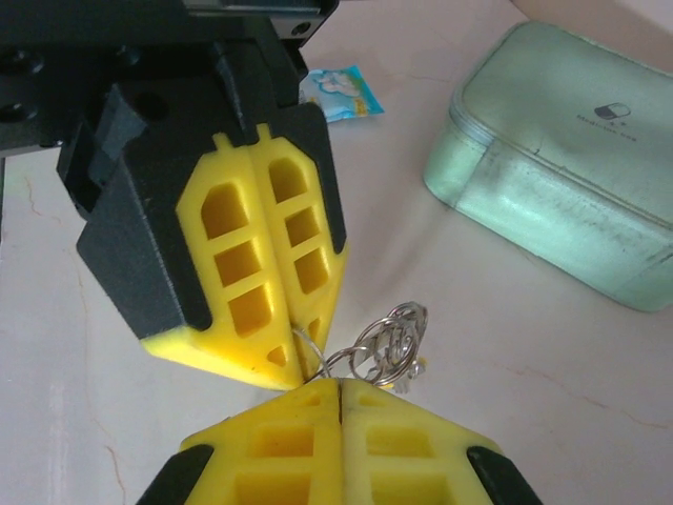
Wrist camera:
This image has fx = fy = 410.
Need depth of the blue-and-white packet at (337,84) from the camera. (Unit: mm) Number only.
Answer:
451
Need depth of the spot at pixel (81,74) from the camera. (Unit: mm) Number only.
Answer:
73
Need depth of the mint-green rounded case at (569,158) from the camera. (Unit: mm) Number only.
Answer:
323
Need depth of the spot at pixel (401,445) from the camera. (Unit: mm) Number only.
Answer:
73
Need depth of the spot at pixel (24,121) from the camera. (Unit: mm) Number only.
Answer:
78
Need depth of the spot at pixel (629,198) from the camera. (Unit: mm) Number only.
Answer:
308
